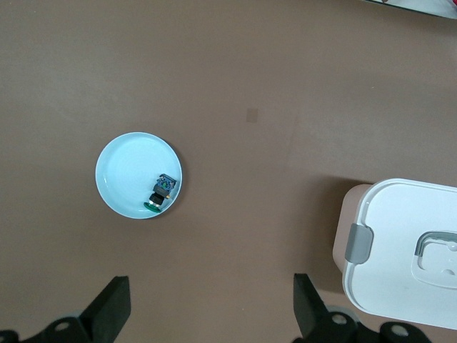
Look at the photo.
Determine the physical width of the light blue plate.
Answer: ~18.7 cm
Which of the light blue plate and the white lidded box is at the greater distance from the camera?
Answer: The light blue plate
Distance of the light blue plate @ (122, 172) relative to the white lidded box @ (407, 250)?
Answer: ~56.4 cm
